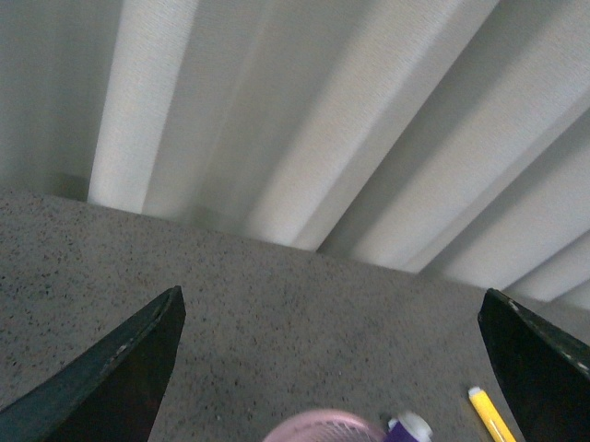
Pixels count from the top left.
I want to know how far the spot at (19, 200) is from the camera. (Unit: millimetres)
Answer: 288 mm or so.
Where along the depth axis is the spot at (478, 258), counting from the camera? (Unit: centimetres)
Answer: It's roughly 50.3 cm from the lens.
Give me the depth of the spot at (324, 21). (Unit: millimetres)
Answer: I'd say 280 mm.
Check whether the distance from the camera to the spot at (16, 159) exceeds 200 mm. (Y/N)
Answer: Y
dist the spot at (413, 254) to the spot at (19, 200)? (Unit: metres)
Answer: 0.405 m
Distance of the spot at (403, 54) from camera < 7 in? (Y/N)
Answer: N
